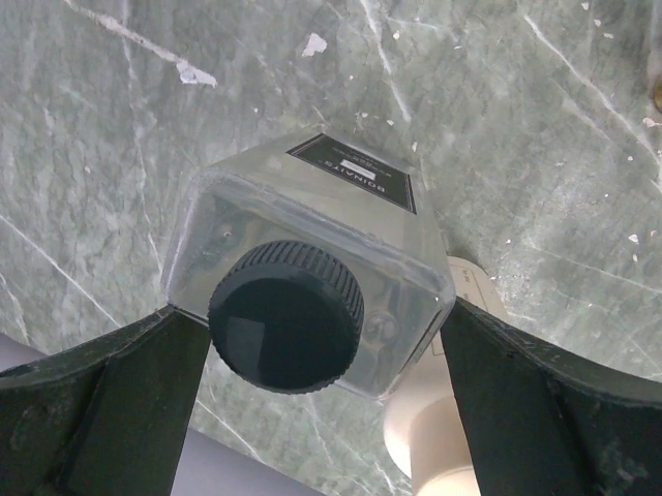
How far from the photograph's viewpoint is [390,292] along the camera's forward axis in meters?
0.103

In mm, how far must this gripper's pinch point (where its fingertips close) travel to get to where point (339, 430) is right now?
223

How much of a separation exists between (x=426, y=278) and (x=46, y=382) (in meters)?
0.082

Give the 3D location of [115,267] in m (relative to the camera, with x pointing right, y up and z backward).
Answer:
(-0.164, -0.013, -0.308)

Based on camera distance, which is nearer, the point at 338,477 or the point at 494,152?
the point at 494,152

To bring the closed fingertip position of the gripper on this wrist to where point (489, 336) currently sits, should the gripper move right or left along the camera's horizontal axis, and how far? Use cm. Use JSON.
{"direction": "right", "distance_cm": 3.9}

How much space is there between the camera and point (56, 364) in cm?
8.4

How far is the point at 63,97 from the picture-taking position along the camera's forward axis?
266mm

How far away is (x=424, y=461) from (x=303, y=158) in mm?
114

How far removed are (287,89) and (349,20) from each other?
52 millimetres

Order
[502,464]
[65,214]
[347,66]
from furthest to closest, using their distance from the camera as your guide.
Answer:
[65,214] > [347,66] > [502,464]

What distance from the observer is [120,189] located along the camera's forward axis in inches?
11.18

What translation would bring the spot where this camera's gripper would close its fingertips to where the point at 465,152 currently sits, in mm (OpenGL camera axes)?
(79, 77, -90)

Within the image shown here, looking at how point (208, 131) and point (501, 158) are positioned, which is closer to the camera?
point (501, 158)

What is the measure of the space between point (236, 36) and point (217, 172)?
0.176 meters

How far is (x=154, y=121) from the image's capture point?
263mm

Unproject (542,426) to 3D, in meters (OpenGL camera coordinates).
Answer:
(0.039, -0.033, -0.074)

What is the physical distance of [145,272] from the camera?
306 millimetres

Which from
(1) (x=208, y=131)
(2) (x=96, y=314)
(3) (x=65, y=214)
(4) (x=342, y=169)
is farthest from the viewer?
(2) (x=96, y=314)

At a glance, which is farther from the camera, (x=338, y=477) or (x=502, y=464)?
(x=338, y=477)

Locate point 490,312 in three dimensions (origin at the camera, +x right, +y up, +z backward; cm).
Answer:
(8.0, -3.1, -20.2)

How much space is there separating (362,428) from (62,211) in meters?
0.285

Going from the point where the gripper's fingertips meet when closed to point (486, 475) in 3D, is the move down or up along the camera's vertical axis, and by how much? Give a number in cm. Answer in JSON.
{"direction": "down", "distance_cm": 3.9}

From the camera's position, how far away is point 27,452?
6.2 centimetres

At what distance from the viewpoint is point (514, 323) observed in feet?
0.894

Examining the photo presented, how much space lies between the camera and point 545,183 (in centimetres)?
23.9

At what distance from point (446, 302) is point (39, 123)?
30.4 cm
